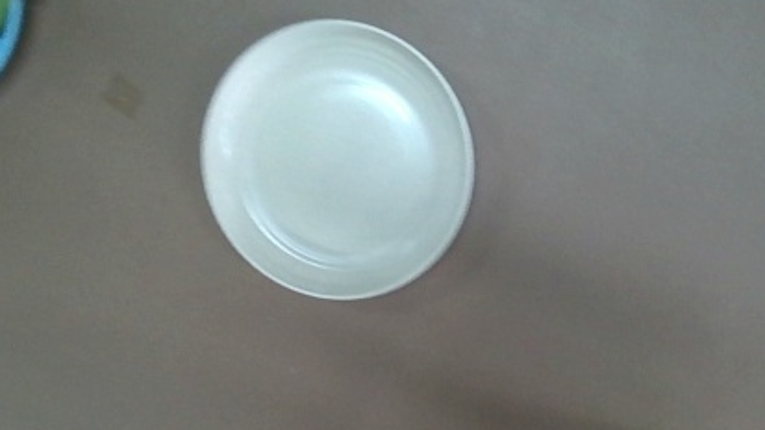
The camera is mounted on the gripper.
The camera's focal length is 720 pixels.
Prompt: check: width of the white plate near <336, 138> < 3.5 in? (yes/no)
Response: No

